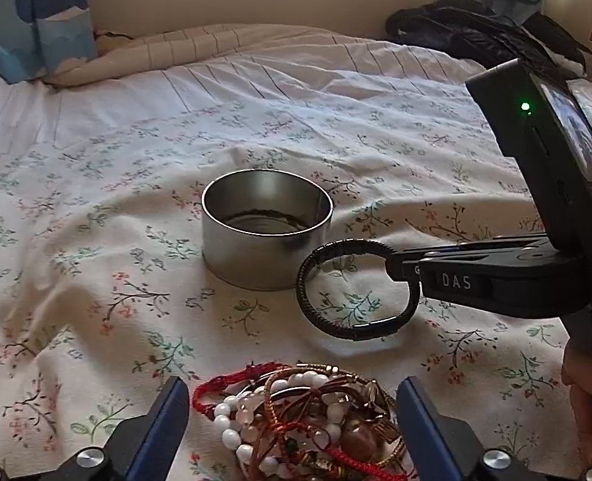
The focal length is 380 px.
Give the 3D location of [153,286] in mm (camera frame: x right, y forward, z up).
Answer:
(-98, 246, -30)

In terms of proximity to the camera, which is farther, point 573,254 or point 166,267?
point 166,267

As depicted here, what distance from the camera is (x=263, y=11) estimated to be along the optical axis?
1.004 metres

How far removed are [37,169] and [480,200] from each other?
520 millimetres

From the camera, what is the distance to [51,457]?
143 mm

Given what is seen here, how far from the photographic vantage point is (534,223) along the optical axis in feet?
1.066

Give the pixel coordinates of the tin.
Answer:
[267,228]

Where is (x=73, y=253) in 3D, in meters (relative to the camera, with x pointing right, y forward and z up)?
(-0.180, 0.269, -0.006)

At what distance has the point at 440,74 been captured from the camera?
80.9cm

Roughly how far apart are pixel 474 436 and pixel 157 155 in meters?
0.438

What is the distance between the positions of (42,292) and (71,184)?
192mm

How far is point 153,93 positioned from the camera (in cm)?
66.9

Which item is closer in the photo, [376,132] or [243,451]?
[243,451]

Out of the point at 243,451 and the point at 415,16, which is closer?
the point at 243,451

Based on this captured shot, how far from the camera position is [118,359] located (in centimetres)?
20.1

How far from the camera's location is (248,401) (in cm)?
16.5

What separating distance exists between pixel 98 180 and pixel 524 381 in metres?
0.448

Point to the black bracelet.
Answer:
(313,264)

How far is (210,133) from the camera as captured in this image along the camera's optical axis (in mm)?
507
